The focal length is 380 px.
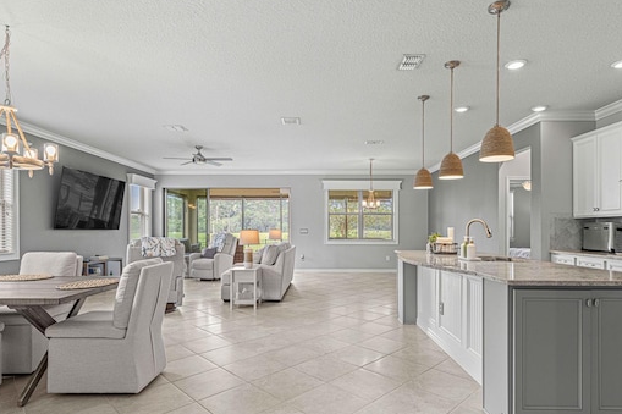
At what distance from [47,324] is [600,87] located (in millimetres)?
5456

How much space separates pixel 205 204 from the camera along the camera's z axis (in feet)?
37.3

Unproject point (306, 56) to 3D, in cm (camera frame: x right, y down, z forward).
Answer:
(-4, -125, 320)

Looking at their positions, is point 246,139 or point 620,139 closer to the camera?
point 620,139

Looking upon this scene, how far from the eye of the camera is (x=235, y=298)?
218 inches

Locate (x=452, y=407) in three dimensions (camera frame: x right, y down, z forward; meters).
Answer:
(0.92, 1.30, 2.37)

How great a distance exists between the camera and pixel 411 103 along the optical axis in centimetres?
440

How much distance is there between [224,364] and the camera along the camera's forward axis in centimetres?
312

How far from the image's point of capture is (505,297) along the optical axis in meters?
2.13

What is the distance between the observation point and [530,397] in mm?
2060

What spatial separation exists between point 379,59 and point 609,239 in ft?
11.1

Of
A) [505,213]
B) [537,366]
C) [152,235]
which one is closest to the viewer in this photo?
[537,366]

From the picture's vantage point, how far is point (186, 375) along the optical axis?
2888mm

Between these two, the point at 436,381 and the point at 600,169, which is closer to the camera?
the point at 436,381

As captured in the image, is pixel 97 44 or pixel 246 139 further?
pixel 246 139

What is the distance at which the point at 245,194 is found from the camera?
1038 cm

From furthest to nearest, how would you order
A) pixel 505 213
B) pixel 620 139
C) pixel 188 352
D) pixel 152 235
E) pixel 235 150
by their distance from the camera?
pixel 152 235 > pixel 235 150 > pixel 505 213 > pixel 620 139 > pixel 188 352

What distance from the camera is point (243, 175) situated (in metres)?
9.74

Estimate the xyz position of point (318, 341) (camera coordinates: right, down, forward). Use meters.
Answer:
(0.07, 1.38, 3.78)

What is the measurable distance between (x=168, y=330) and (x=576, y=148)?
5433 millimetres

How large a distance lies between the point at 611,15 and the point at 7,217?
22.5 ft

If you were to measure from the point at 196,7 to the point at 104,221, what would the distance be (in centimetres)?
589

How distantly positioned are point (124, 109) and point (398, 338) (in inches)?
165
